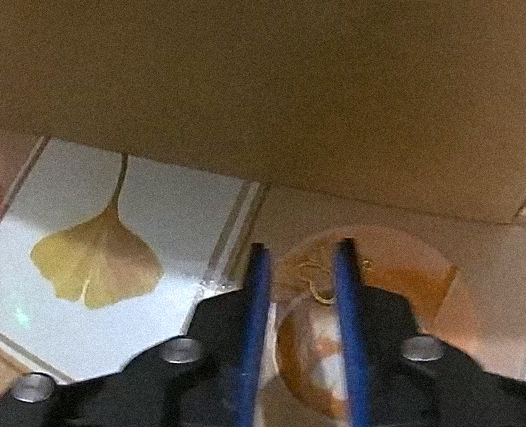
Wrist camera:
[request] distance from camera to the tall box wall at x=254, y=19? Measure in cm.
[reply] Its depth is about 9.1 centimeters.
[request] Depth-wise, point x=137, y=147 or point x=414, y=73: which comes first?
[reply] I'd say point x=414, y=73.
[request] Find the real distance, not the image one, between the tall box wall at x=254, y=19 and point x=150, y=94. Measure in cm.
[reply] I get 4.9 centimeters.
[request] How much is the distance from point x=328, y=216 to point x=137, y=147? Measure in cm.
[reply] 7.1 centimeters
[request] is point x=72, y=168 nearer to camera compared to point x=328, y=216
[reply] No.
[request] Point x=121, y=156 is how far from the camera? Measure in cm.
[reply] About 17.6 centimeters.
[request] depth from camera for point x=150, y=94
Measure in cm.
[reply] I'd estimate 12.9 centimeters.
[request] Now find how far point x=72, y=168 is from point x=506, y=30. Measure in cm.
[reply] They're about 15.8 centimeters apart.
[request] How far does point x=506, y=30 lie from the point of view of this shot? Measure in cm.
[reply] 7.3 centimeters from the camera.
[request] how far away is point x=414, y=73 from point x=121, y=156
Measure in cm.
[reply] I'd say 11.9 centimeters.
